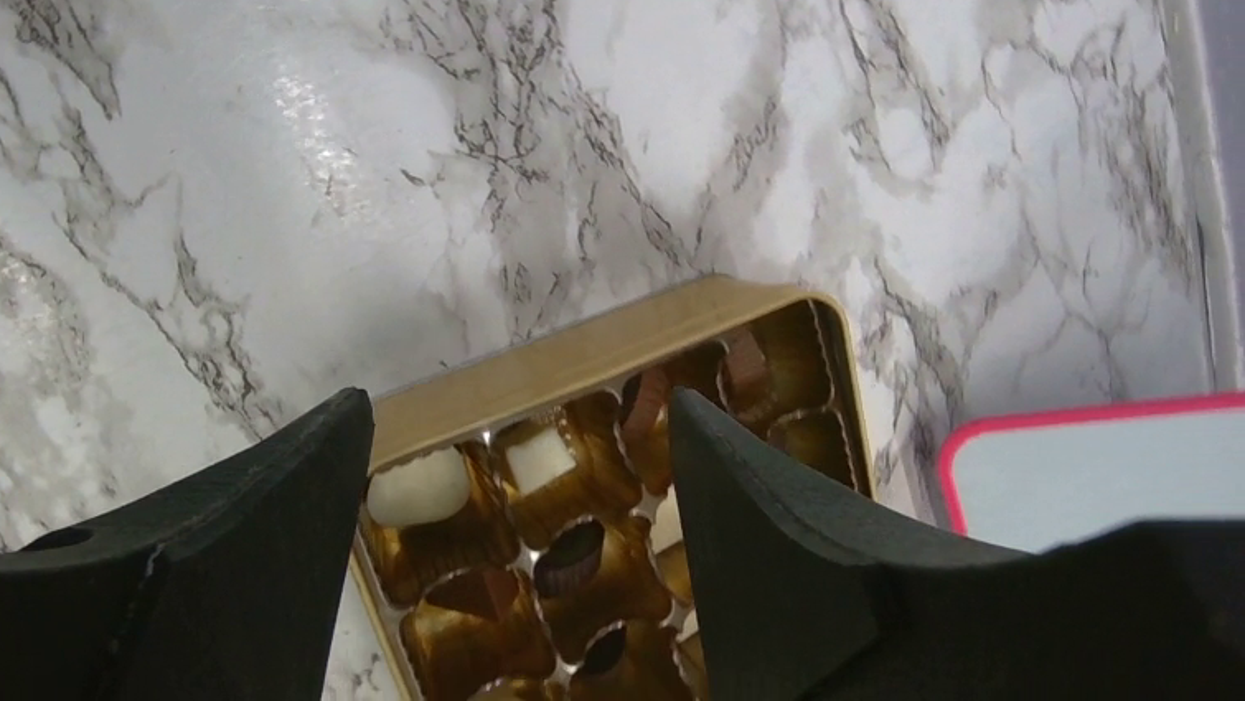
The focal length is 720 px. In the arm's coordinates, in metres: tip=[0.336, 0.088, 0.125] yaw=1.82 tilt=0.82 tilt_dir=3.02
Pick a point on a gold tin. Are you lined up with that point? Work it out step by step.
Gold tin: at (485, 635)
Going straight down, the gripper lands at: (414, 331)
Error right in the image ≈ 0.012 m
Error up in the image ≈ -0.094 m
Image right, in the arm's axes = (cos(yaw), sin(yaw)) = (cos(1.82), sin(1.82)) = (-0.247, 0.969)
Image up, in the arm's axes = (-sin(yaw), cos(yaw)) = (-0.969, -0.247)
Move = error right × image right + error up × image up = 0.012 × (-0.247, 0.969) + (-0.094) × (-0.969, -0.247) = (0.088, 0.035) m
Goal = tip + move = (0.336, 0.088) + (0.088, 0.035) = (0.424, 0.123) m
Length of the move = √(0.088² + 0.035²) = 0.095 m
Lined up (within 0.02 m)? 0.095 ≥ 0.02, so no
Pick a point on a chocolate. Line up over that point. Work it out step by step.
Chocolate: at (568, 564)
Going straight down, the gripper lands at: (414, 331)
Error right in the image ≈ 0.041 m
Error up in the image ≈ -0.074 m
Image right, in the arm's axes = (cos(yaw), sin(yaw)) = (cos(1.82), sin(1.82)) = (-0.247, 0.969)
Image up, in the arm's axes = (-sin(yaw), cos(yaw)) = (-0.969, -0.247)
Move = error right × image right + error up × image up = 0.041 × (-0.247, 0.969) + (-0.074) × (-0.969, -0.247) = (0.062, 0.058) m
Goal = tip + move = (0.336, 0.088) + (0.062, 0.058) = (0.398, 0.146) m
Length of the move = √(0.062² + 0.058²) = 0.085 m
Lined up before the move (within 0.02 m)? 0.085 ≥ 0.02, so no
